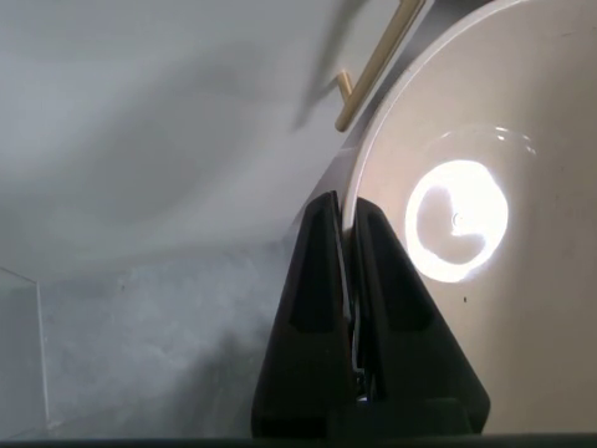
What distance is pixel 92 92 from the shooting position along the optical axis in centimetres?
28.4

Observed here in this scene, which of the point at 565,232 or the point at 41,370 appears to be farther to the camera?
the point at 41,370

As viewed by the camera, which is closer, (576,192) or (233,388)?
(576,192)

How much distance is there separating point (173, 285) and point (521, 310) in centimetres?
71.7

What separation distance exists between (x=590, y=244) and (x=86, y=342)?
78.7cm

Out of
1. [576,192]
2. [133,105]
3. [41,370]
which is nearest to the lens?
[576,192]

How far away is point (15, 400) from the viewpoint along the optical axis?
23.23 inches

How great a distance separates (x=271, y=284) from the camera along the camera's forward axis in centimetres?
85.6

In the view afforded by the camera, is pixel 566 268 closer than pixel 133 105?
Yes

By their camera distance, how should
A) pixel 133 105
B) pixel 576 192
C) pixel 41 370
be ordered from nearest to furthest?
pixel 576 192, pixel 133 105, pixel 41 370

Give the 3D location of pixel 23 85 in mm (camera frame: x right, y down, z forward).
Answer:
(-174, -87, 262)

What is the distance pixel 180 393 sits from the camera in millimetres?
753

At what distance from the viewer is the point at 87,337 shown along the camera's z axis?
2.431 ft

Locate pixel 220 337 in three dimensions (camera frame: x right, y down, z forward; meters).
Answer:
(-0.151, 0.223, 0.798)

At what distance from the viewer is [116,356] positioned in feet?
2.443

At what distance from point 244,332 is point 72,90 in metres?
0.619

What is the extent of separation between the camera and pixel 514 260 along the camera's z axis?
0.187 m

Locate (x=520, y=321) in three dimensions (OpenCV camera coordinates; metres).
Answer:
(0.101, 0.045, 0.180)

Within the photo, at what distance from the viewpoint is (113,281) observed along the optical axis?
2.554 ft

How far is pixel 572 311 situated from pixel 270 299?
70.7cm

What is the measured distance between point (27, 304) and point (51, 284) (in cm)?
6.5

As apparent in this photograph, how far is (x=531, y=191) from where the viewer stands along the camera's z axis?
0.598 feet

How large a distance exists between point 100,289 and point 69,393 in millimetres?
184
